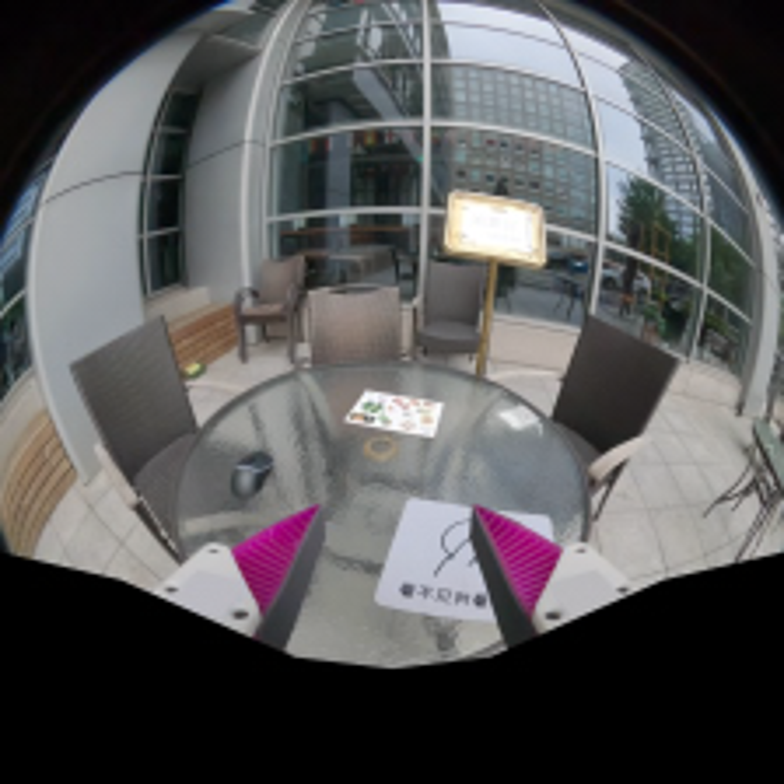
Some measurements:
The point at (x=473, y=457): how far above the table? 0 millimetres
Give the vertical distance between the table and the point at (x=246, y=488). 16 millimetres
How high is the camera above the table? 419 millimetres
